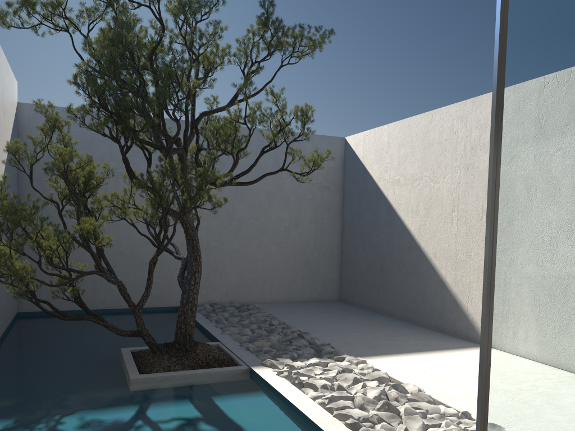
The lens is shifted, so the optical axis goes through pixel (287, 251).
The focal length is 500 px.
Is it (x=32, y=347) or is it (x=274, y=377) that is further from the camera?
(x=32, y=347)

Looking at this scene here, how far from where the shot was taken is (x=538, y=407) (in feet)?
7.14

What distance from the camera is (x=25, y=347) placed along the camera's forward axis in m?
5.01

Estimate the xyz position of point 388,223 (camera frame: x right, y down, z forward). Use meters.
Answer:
(1.45, -0.41, 7.13)

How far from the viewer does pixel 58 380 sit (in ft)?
13.1

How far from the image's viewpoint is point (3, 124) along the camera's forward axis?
5262 millimetres

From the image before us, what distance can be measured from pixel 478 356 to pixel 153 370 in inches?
123

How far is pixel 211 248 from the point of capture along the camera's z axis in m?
7.55

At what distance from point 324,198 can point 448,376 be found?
14.8 ft

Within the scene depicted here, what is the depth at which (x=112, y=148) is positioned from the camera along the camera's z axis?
693 cm

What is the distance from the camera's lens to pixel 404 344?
17.6 feet

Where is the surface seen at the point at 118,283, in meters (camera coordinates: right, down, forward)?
(-1.43, 0.27, 4.20)

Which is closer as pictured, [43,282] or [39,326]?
[43,282]

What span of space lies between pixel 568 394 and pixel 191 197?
9.23 ft

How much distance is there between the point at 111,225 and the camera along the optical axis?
6.98 metres

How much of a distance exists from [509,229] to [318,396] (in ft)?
6.83

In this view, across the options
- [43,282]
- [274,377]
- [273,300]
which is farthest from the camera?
[273,300]

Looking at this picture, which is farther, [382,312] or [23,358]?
[382,312]

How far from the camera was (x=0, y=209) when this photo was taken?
3008mm

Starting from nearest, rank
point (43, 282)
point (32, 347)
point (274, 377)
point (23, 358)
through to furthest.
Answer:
point (43, 282) < point (274, 377) < point (23, 358) < point (32, 347)

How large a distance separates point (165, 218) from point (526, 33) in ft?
9.19

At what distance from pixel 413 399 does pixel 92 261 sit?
5.00 meters

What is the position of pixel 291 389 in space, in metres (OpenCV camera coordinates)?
(0.03, 1.05, 3.78)
